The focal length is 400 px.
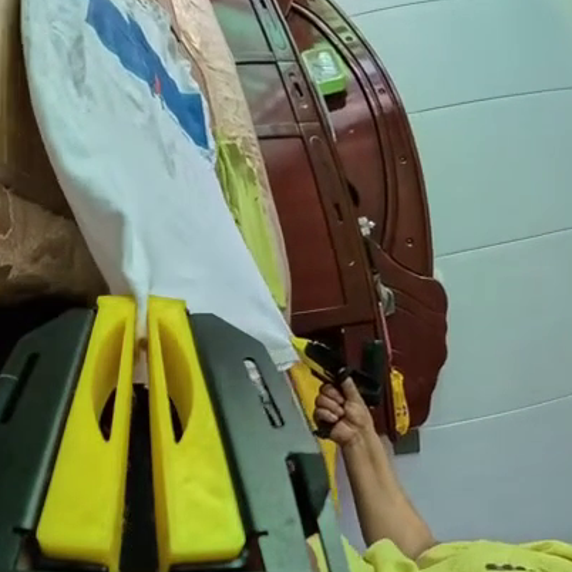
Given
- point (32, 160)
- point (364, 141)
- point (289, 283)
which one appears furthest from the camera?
point (364, 141)

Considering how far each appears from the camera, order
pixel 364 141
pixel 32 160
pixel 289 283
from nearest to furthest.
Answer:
1. pixel 32 160
2. pixel 289 283
3. pixel 364 141

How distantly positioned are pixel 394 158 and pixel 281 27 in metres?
0.742

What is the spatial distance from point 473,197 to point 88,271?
1.634 m

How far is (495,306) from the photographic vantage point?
1.518 meters

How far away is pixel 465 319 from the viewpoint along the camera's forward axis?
4.997 ft

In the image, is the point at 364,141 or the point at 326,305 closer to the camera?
the point at 326,305

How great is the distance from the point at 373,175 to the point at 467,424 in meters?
0.999

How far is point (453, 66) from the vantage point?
170.7cm

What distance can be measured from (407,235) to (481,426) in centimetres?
76.2

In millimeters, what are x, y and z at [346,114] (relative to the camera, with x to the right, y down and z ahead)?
(287, -706, 1645)

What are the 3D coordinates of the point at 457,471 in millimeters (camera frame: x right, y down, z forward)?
(699, 671, 1423)

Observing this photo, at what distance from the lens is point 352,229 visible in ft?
4.585

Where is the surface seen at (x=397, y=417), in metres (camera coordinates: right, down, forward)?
(0.385, 0.415, 1.293)

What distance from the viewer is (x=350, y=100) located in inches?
65.27

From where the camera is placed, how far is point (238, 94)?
1384 millimetres

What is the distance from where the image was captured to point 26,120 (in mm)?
242

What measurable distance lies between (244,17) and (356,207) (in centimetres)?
96.9

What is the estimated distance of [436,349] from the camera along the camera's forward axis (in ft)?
4.748

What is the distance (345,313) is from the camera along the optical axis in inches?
51.76

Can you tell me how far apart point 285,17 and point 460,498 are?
2.201 m
